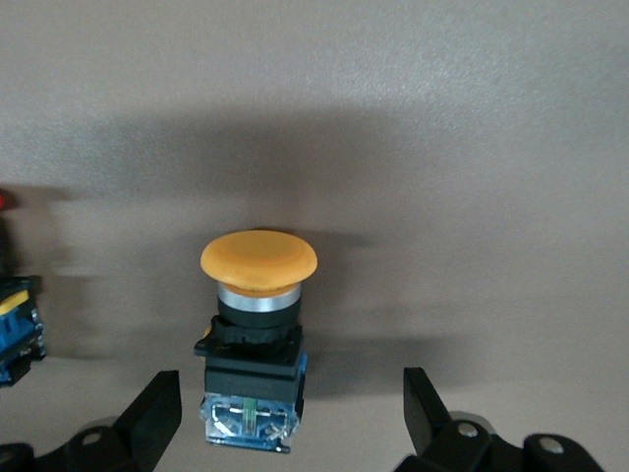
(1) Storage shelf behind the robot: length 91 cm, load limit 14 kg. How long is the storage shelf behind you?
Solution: The storage shelf is 91 cm long.
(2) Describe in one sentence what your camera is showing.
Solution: A push button with a yellow-orange mushroom cap and a black and blue body lies on a plain grey surface between two black gripper fingers, with part of another similar item at the left edge.
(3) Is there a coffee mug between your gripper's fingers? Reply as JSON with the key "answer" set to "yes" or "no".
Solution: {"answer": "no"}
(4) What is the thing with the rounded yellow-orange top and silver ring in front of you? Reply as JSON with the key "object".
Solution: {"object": "push button"}
